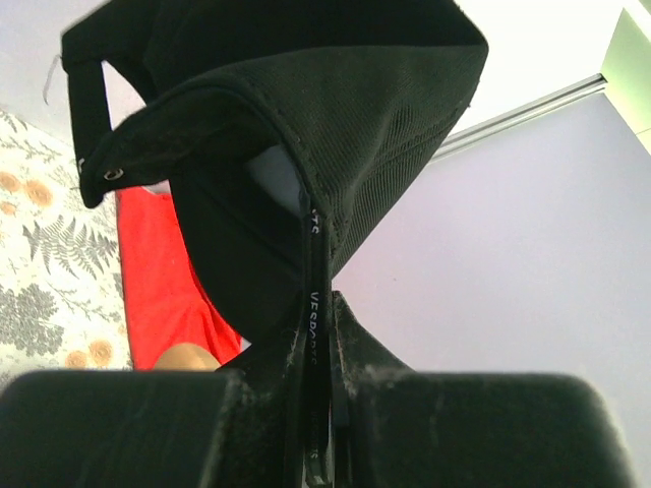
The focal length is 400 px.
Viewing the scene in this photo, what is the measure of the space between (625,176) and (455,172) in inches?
13.06

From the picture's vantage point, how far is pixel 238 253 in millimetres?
182

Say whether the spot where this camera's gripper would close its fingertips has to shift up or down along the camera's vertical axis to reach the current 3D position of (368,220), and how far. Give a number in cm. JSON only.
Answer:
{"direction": "up", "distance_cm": 3.1}

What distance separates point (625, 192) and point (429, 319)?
18.34 inches

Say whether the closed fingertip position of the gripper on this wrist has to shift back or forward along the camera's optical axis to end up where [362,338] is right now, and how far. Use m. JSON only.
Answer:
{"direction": "back", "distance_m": 0.052}

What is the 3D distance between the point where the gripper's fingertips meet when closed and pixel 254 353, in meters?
0.063

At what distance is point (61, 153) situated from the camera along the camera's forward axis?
61.1cm

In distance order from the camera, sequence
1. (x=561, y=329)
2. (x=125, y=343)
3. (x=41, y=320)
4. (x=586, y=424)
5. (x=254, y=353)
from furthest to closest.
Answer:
(x=561, y=329), (x=125, y=343), (x=41, y=320), (x=254, y=353), (x=586, y=424)

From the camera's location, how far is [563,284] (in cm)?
77.7

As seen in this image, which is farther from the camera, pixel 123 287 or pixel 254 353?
pixel 123 287

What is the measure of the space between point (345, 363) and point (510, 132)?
94.6cm

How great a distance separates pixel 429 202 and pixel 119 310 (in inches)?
26.06

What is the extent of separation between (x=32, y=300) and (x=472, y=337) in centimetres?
74.5

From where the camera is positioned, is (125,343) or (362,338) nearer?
(362,338)

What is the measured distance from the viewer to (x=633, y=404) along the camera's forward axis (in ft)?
2.279

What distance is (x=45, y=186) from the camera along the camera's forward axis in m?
0.560

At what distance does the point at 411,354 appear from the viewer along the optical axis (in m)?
0.834

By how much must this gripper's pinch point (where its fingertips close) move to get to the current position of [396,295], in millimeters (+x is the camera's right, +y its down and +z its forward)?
(155, 82, 727)

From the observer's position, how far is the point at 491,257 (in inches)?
32.76

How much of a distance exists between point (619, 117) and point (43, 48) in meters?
1.023

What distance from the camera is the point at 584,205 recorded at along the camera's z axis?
2.628ft

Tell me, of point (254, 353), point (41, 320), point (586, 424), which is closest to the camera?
point (586, 424)

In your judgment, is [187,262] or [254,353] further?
[187,262]

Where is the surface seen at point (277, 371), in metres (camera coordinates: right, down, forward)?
(-0.010, 0.024, 0.076)

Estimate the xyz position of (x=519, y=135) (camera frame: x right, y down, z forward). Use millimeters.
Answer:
(427, -255, 876)

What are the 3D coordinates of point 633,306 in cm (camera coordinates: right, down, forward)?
(57.2, 10.6, 73.2)

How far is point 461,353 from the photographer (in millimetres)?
804
